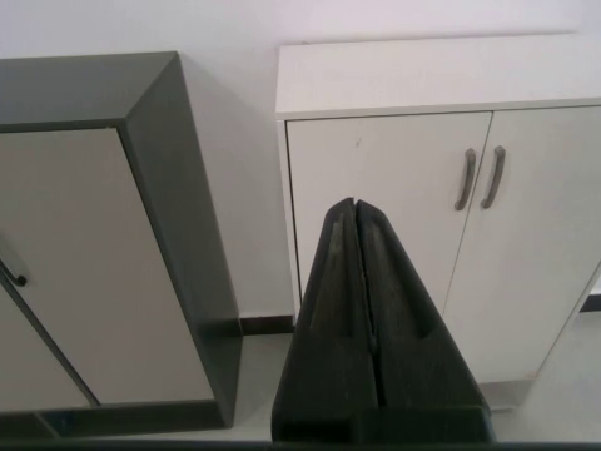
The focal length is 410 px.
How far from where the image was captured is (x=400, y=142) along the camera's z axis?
567mm

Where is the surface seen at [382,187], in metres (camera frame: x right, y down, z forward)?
(0.121, -0.056, 0.612)

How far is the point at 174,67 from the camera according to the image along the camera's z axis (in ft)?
2.478

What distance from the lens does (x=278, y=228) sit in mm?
1044

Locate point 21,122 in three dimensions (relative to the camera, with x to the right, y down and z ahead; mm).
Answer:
(-356, -132, 549)

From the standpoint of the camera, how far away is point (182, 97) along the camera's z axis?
0.798 metres

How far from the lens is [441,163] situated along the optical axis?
1.933ft

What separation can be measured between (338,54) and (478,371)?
765 mm

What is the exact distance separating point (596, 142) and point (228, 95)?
2.108 feet

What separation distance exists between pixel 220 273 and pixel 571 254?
75.6 centimetres

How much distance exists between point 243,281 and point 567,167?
0.839 metres

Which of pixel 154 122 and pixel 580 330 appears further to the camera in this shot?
pixel 580 330

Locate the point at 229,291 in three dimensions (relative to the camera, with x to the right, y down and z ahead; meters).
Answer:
(-0.191, 0.179, 1.137)

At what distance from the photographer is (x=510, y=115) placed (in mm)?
545

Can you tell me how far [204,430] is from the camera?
105.0 cm

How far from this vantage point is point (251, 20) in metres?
0.759

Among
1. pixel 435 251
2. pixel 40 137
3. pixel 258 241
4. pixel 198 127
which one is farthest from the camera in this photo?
pixel 258 241

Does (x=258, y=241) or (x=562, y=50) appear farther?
(x=258, y=241)

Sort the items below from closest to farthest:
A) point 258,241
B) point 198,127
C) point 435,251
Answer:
point 435,251, point 198,127, point 258,241

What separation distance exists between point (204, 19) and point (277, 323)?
862 mm

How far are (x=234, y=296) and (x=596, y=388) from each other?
103.4 centimetres

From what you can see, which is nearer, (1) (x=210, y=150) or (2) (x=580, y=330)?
(1) (x=210, y=150)

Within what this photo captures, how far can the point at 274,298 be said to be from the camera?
1.228m
